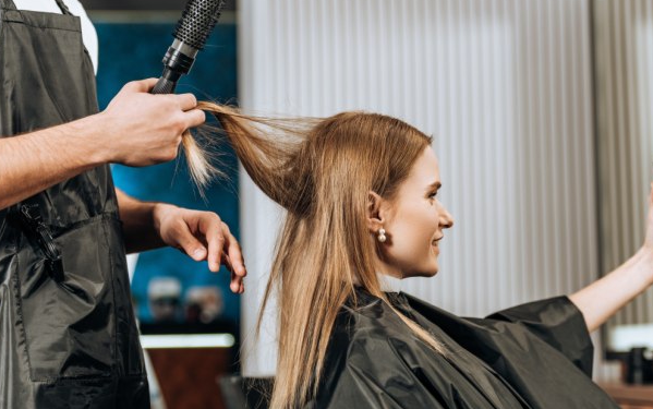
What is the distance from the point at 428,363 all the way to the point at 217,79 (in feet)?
19.8

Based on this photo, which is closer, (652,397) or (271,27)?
(652,397)

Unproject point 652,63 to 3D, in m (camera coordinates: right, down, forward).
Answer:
(1.11, -0.48, 3.42)

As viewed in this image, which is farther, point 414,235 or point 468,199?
point 468,199

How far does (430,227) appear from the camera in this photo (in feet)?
6.14

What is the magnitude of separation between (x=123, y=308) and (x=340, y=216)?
1.40ft

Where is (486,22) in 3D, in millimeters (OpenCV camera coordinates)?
(649, -737, 4061)

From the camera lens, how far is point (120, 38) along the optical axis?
736cm

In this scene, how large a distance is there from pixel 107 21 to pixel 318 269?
5959 millimetres

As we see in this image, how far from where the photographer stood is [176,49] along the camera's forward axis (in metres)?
1.46

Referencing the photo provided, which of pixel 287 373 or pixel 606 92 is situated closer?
pixel 287 373

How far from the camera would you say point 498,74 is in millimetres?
4049

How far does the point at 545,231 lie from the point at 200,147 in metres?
2.56

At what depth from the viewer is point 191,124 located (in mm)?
1428

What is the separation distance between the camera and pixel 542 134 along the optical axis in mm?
4035

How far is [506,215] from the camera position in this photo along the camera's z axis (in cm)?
400

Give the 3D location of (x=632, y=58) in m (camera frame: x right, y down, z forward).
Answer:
(1.11, -0.53, 3.63)

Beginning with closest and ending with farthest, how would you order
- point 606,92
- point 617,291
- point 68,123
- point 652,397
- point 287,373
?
point 68,123 < point 287,373 < point 617,291 < point 652,397 < point 606,92

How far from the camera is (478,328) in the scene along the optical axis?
1.87 m

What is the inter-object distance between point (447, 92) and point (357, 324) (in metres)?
2.46

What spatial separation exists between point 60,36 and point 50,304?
428 mm

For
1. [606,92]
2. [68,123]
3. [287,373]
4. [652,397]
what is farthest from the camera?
[606,92]

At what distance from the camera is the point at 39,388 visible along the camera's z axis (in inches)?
55.9
